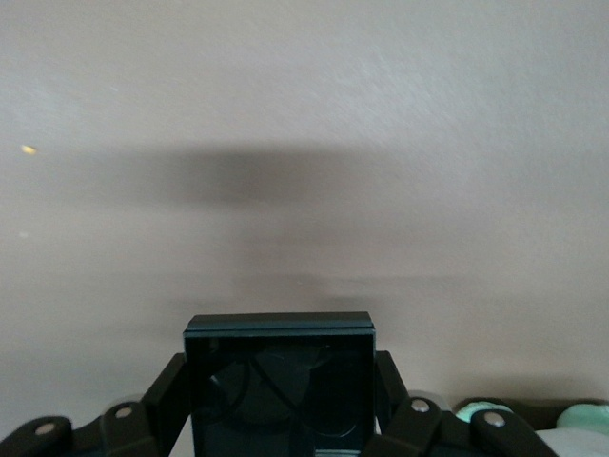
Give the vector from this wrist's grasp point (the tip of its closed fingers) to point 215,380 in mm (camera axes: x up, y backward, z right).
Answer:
(4, 27, -23)

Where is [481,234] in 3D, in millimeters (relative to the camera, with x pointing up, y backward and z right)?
(-3, -198, 94)

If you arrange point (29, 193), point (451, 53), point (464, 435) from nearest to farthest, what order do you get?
point (464, 435), point (451, 53), point (29, 193)

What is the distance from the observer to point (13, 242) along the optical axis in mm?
215

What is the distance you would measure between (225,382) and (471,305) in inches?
5.64

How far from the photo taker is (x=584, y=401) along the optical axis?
0.714 ft

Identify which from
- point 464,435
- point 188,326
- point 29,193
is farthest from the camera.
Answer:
point 29,193

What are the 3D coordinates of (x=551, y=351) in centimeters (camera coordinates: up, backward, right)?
(-7.1, -21.1, 14.2)

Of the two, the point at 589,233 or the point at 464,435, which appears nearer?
the point at 464,435

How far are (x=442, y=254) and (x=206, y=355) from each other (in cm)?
13.3

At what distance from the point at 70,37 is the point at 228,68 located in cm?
8.2

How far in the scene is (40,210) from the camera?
0.687 ft

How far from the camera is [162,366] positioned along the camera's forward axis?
22.9cm

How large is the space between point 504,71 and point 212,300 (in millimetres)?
196

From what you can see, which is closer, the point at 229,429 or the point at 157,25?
the point at 229,429

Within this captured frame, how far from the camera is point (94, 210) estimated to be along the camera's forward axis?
0.207m

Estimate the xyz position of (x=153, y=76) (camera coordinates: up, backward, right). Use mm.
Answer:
(79, -188, -79)

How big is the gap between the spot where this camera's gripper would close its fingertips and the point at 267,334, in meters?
0.037

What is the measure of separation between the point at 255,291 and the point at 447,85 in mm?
150

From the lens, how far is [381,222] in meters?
0.199

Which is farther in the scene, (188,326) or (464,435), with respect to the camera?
(188,326)

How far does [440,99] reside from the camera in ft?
0.599

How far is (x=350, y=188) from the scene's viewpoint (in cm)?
19.6

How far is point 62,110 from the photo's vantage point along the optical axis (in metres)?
0.195

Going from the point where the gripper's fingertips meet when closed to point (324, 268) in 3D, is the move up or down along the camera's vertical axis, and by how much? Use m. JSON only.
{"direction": "up", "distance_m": 0.038}

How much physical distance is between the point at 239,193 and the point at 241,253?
3.4 cm

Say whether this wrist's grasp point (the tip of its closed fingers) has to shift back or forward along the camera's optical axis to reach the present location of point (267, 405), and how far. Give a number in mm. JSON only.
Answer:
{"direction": "back", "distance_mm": 26}
